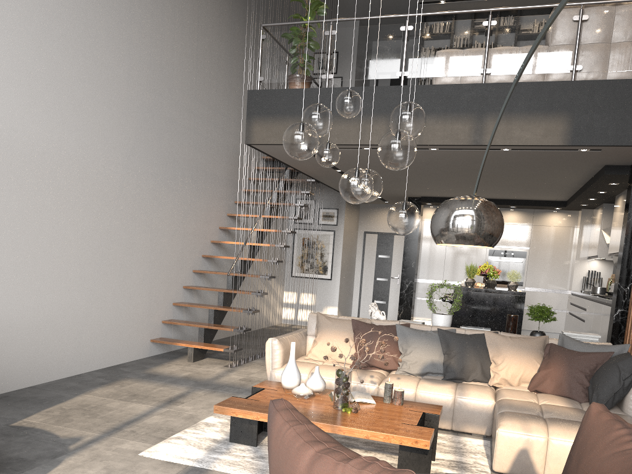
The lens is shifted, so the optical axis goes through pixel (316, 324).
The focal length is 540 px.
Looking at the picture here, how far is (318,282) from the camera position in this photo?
11.0m

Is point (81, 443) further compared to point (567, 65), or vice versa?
point (567, 65)

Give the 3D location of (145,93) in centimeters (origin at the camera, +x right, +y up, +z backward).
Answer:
(-198, 270, -630)

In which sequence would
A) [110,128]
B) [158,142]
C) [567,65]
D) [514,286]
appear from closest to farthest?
[567,65] → [110,128] → [158,142] → [514,286]

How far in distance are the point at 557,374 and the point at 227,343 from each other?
5.08 m

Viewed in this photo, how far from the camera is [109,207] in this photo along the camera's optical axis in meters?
5.91

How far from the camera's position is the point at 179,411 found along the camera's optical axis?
15.3ft

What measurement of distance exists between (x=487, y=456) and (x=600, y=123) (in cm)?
339

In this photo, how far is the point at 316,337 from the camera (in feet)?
17.9

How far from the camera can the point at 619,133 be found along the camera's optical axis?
508 cm

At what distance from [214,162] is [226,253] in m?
1.42

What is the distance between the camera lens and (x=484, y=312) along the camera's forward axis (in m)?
7.13

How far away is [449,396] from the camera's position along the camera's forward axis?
178 inches

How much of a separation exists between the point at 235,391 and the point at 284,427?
12.6ft

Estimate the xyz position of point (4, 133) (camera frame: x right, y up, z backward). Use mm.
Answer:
(-2641, 1623, -4581)

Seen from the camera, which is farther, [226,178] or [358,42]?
[226,178]

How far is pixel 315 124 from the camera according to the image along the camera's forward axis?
3.64m

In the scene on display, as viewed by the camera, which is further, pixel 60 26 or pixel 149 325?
pixel 149 325

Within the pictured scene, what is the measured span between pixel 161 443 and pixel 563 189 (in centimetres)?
688

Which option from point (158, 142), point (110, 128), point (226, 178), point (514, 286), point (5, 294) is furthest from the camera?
point (226, 178)

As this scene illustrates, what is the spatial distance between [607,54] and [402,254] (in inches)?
259

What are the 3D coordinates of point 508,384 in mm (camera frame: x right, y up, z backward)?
(1714, -534, -4817)

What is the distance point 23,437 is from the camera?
3.81m
